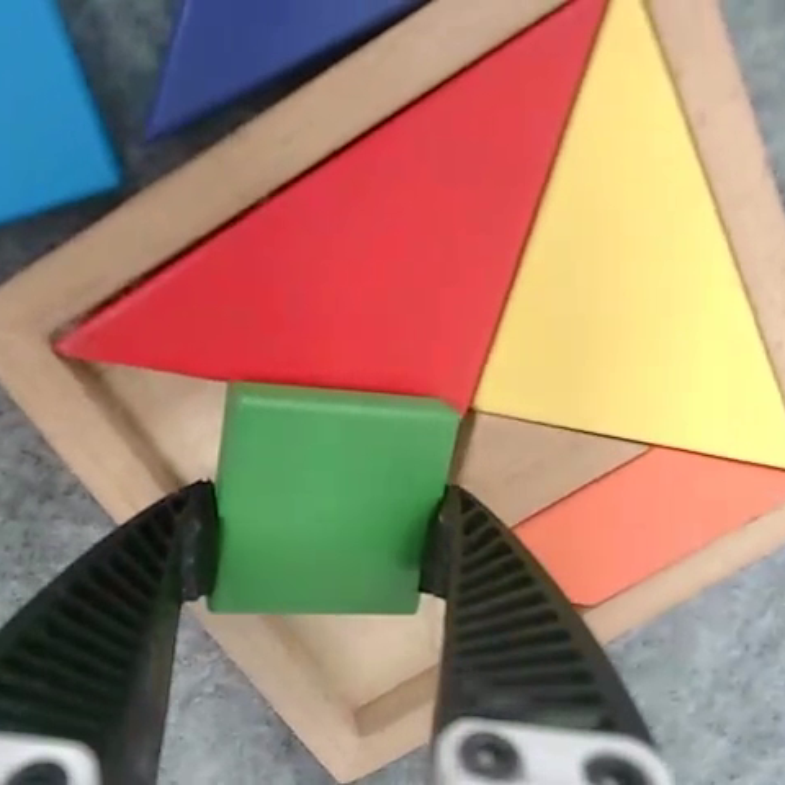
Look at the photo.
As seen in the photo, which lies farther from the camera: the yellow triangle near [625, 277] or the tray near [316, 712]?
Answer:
The tray.
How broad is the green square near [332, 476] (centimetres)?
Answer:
3.7 centimetres.
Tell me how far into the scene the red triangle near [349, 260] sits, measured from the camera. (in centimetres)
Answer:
12.0 centimetres.
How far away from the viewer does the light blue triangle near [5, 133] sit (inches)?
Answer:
4.2 inches.
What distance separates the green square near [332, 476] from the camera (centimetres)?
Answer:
12.2 centimetres.
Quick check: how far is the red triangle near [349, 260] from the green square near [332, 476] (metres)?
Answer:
0.036 metres.
